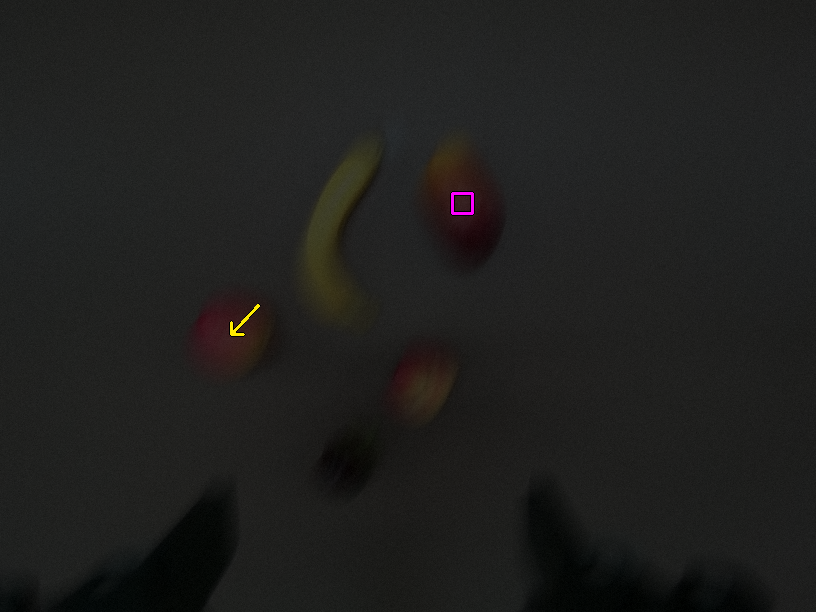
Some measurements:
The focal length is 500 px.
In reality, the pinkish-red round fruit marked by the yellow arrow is 0.079 m wide.
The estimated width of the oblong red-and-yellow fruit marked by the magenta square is 0.064 m.
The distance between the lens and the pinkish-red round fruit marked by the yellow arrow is 0.497 m.
